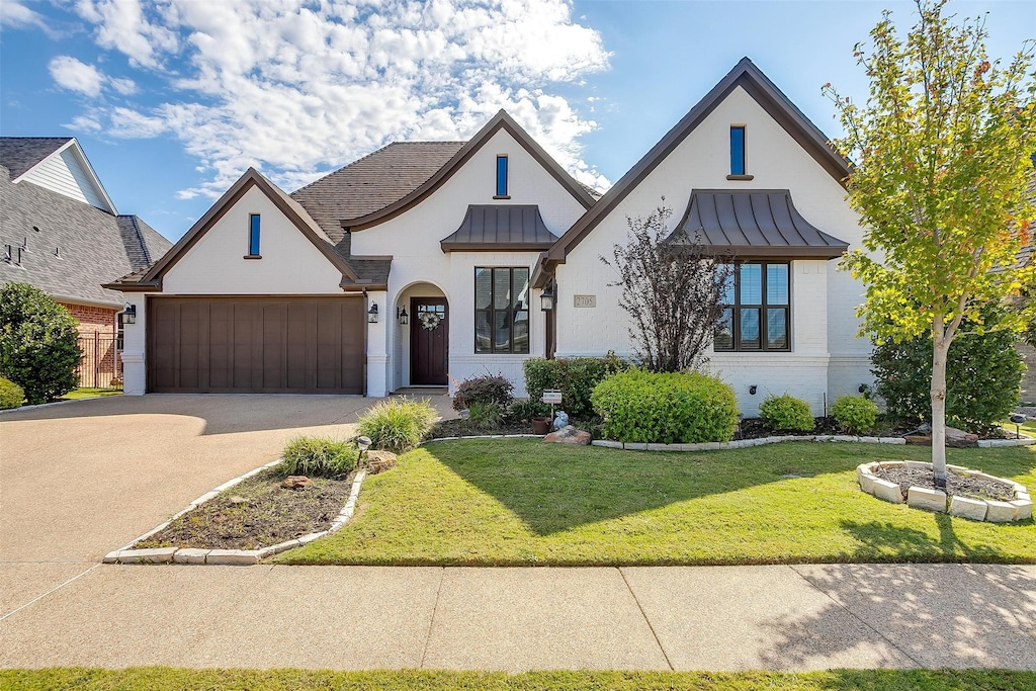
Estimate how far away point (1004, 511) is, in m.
4.559
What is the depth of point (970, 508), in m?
4.648
